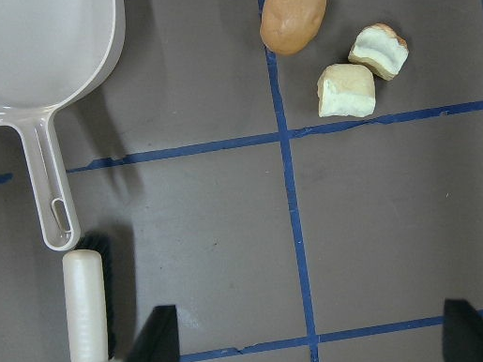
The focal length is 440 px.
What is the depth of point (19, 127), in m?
0.40
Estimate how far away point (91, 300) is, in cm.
43.6
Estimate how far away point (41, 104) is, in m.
0.47
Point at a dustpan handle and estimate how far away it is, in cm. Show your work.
Location: (59, 222)
Opposite edges: (34, 118), (67, 249)
Span in the image = √((67 - 34)² + (249 - 118)²) = 135 px
Actual span ≈ 12.7 cm
Depth = focal length · actual span / span in the image = 440 · 12.7 / 135 = 41.4 cm
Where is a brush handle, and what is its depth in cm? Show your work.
Location: (82, 264)
Opposite edges: (67, 312), (105, 309)
Span in the image = √((105 - 67)² + (312 - 309)²) = 38 px
Actual span ≈ 3.7 cm
Depth = focal length · actual span / span in the image = 440 · 3.7 / 38 = 42.8 cm
